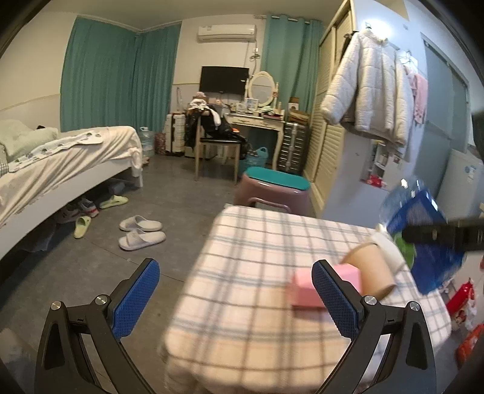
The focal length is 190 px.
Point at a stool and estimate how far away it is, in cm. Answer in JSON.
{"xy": [272, 189], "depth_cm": 77.5}
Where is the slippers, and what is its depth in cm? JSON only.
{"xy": [141, 232], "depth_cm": 103.1}
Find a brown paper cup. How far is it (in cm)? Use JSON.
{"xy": [372, 270], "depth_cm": 21.4}
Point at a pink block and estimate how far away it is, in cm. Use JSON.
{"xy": [305, 288], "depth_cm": 21.6}
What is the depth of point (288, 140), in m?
2.170
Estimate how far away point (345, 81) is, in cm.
70.6
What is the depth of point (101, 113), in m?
2.194
